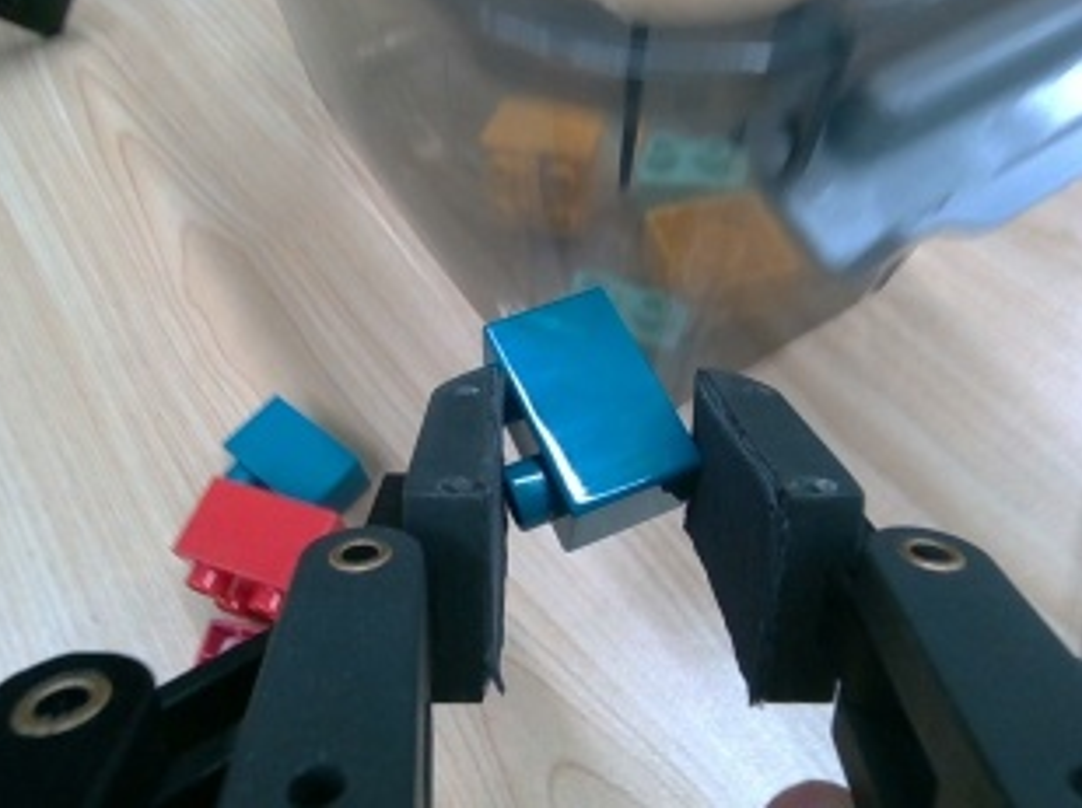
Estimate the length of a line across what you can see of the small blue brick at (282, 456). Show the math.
Actual size: about 3.4 cm
Endpoints: (242, 426), (348, 506)
Size in pixels = sqrt((348 - 242)^2 + (506 - 426)^2) = 133 px
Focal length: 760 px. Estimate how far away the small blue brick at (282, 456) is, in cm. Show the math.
Distance = focal length * actual size / size in pixels = 760 * 3.4 / 133 = 19.4 cm
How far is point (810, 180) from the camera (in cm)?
11.2
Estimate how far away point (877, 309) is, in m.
0.23
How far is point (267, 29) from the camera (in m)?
0.31
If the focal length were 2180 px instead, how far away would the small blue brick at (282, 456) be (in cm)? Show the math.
Distance = focal length * actual size / size in pixels = 2180 * 3.4 / 133 = 55.7 cm
